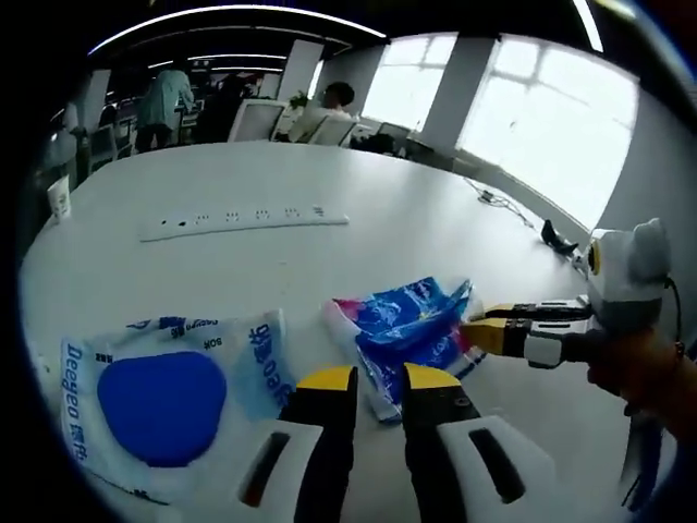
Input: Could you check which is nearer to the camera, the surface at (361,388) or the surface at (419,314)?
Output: the surface at (361,388)
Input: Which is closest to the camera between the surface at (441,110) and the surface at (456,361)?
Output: the surface at (456,361)
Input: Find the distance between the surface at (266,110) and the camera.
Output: approximately 108.1 cm
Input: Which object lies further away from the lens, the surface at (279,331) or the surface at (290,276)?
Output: the surface at (290,276)
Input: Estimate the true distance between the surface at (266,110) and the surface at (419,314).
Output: approximately 152.1 cm
